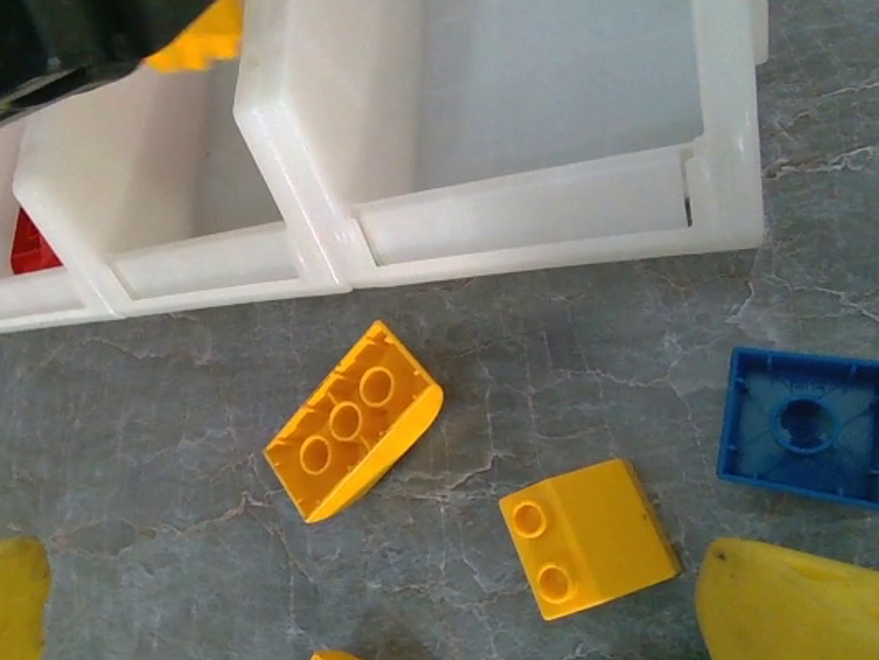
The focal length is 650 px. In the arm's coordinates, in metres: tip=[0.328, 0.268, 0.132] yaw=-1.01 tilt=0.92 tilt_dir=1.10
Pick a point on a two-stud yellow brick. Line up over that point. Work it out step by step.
Two-stud yellow brick: at (589, 537)
Spot straight below the gripper: (562, 550)
Offset right in the picture ≈ 0.006 m
Offset up in the picture ≈ 0.003 m
Picture right, in the arm's axes = (cos(yaw), sin(yaw)) = (cos(-1.01), sin(-1.01)) = (0.532, -0.847)
Picture up, in the arm's axes = (-sin(yaw), cos(yaw)) = (0.847, 0.532)
Move = offset right × picture right + offset up × picture up = 0.006 × (0.532, -0.847) + 0.003 × (0.847, 0.532) = (0.006, -0.003) m
Target = tip + move = (0.328, 0.268) + (0.006, -0.003) = (0.334, 0.265) m
Length of the move = √(0.006² + (-0.003)²) = 0.007 m
Lined up before the move (within 0.02 m)? 0.007 < 0.02, so yes
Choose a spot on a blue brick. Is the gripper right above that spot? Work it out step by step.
Blue brick: at (807, 426)
Spot straight below the gripper: (562, 550)
Offset right in the picture ≈ 0.056 m
Offset up in the picture ≈ 0.027 m
Picture right, in the arm's axes = (cos(yaw), sin(yaw)) = (cos(-1.01), sin(-1.01)) = (0.532, -0.847)
Picture up, in the arm's axes = (-sin(yaw), cos(yaw)) = (0.847, 0.532)
Move = offset right × picture right + offset up × picture up = 0.056 × (0.532, -0.847) + 0.027 × (0.847, 0.532) = (0.053, -0.033) m
Target = tip + move = (0.328, 0.268) + (0.053, -0.033) = (0.381, 0.235) m
Length of the move = √(0.053² + (-0.033)²) = 0.062 m
Lined up (within 0.02 m)? 0.062 ≥ 0.02, so no
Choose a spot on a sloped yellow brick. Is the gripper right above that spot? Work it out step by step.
Sloped yellow brick: at (353, 419)
Spot straight below the gripper: (562, 550)
Offset right in the picture ≈ -0.071 m
Offset up in the picture ≈ 0.041 m
Picture right, in the arm's axes = (cos(yaw), sin(yaw)) = (cos(-1.01), sin(-1.01)) = (0.532, -0.847)
Picture up, in the arm's axes = (-sin(yaw), cos(yaw)) = (0.847, 0.532)
Move = offset right × picture right + offset up × picture up = -0.071 × (0.532, -0.847) + 0.041 × (0.847, 0.532) = (-0.003, 0.082) m
Target = tip + move = (0.328, 0.268) + (-0.003, 0.082) = (0.325, 0.350) m
Length of the move = √((-0.003)² + 0.082²) = 0.082 m
Lined up (within 0.02 m)? 0.082 ≥ 0.02, so no
